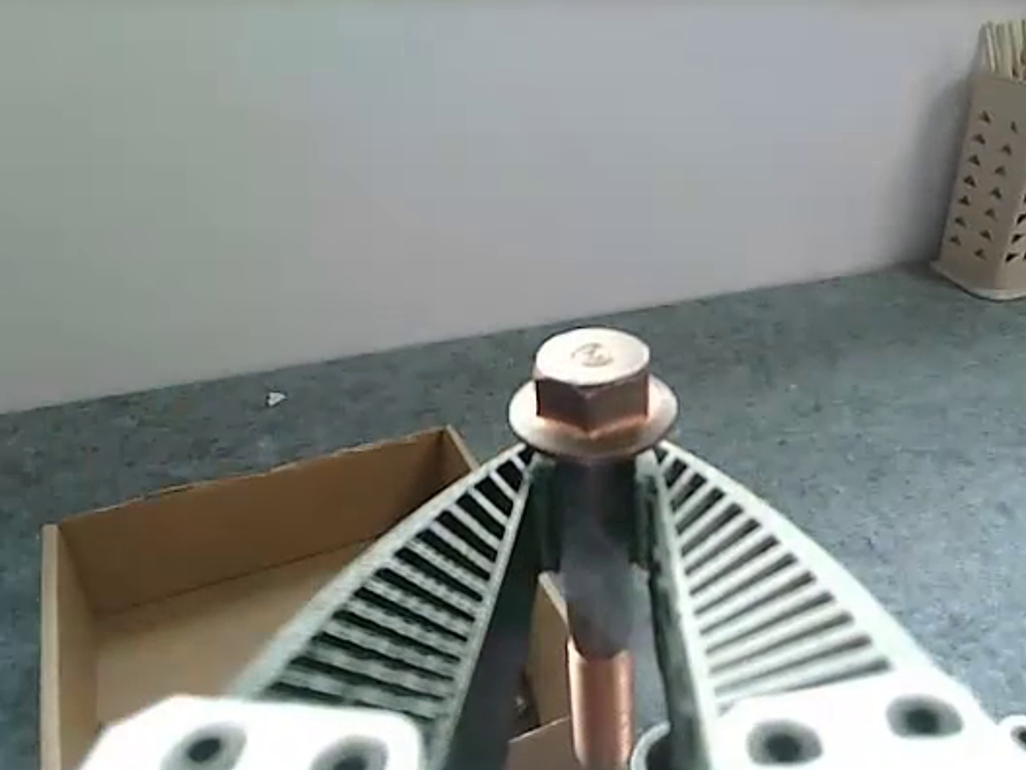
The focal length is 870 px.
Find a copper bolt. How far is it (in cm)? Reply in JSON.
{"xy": [603, 681], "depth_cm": 14.2}
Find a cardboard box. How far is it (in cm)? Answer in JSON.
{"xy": [170, 584], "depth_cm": 34.6}
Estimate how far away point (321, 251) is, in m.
0.484
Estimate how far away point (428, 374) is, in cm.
50.8
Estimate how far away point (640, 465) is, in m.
0.123
